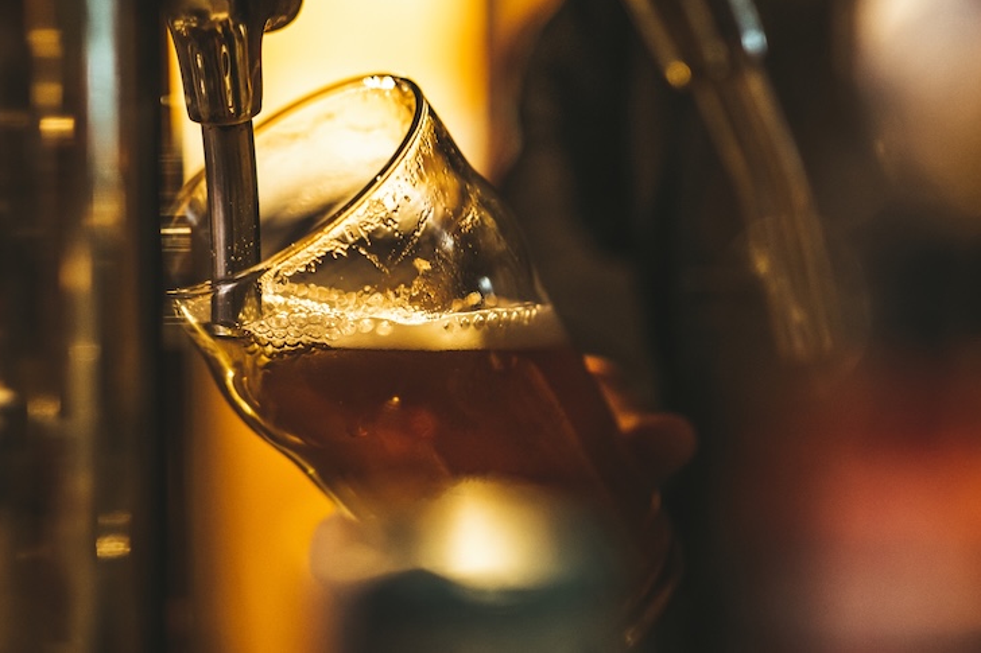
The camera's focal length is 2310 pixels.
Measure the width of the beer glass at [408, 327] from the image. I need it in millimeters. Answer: 69 millimeters.
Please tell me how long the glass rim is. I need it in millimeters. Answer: 71 millimeters.
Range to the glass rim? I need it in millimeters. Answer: 479 millimeters.
